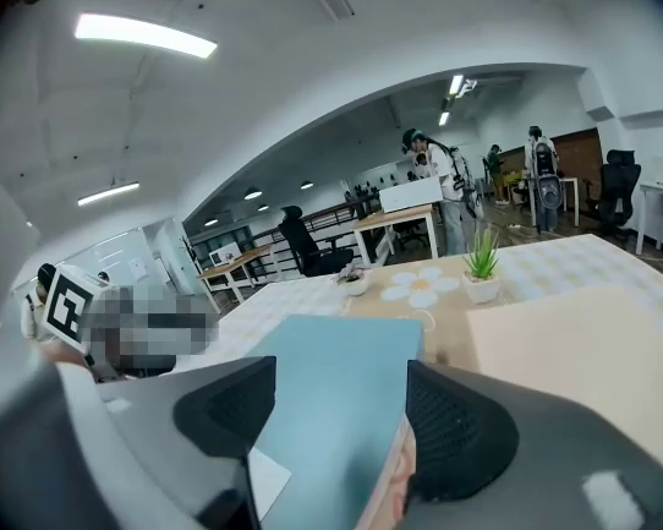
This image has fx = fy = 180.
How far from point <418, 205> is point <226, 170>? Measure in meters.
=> Somewhere around 3.16 metres.
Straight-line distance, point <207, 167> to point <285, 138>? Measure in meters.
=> My estimate is 1.95 metres.
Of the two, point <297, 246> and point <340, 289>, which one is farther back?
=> Point <297, 246> sits farther back.
